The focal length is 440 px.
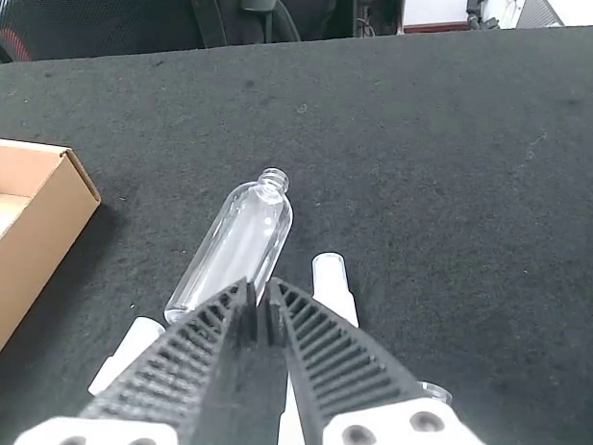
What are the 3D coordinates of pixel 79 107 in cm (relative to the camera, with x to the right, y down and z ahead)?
(-17.9, -9.5, 35.7)

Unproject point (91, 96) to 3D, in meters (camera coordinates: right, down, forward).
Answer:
(-0.172, -0.106, 0.363)

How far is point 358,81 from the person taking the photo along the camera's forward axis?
1.105 feet

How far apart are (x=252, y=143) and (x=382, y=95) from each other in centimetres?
10.3

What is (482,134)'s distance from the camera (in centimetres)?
29.1

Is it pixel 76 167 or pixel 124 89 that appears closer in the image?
pixel 76 167

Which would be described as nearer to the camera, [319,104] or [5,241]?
[5,241]

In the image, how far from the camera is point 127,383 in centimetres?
8.9

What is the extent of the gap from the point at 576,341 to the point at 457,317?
0.174 ft

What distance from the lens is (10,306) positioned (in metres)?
0.235

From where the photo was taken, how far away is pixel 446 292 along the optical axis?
22.8 cm

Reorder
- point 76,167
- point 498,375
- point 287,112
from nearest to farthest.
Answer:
point 498,375, point 76,167, point 287,112

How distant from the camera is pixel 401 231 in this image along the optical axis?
0.254 meters

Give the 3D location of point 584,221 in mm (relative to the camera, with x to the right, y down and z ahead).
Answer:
(158, -1, 244)

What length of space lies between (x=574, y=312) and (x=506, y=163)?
0.100 meters

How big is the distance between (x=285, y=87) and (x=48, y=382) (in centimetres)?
25.3

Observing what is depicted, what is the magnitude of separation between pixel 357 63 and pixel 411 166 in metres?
0.117

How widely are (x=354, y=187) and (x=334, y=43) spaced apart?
15.8 centimetres

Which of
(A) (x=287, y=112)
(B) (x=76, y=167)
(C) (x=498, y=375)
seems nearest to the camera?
(C) (x=498, y=375)

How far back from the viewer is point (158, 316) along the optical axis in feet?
0.777

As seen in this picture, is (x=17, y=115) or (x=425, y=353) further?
(x=17, y=115)

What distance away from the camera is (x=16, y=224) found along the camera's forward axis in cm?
22.8

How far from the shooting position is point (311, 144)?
11.94 inches
